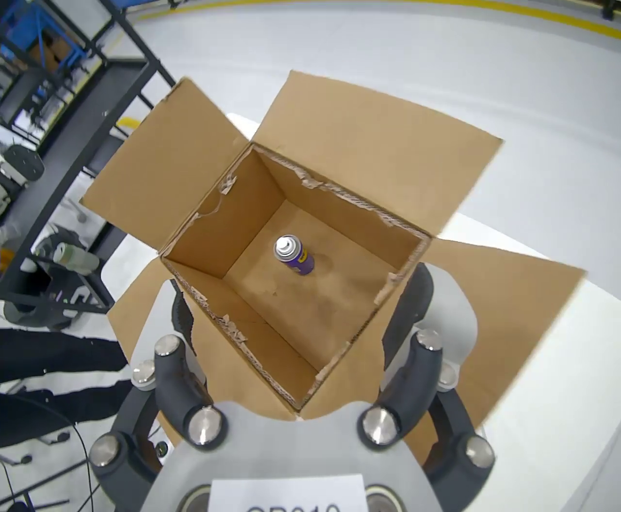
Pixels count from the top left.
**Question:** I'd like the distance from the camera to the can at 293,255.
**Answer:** 346 millimeters.

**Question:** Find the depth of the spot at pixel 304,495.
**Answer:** 48 millimeters.

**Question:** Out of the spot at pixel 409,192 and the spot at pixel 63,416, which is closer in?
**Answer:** The spot at pixel 409,192.

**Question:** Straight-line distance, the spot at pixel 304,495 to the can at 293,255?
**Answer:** 303 millimeters.

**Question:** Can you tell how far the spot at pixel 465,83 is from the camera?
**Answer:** 1141 millimeters.

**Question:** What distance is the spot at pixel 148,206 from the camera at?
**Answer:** 330 millimeters.

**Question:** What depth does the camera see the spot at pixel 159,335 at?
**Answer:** 85 millimeters.

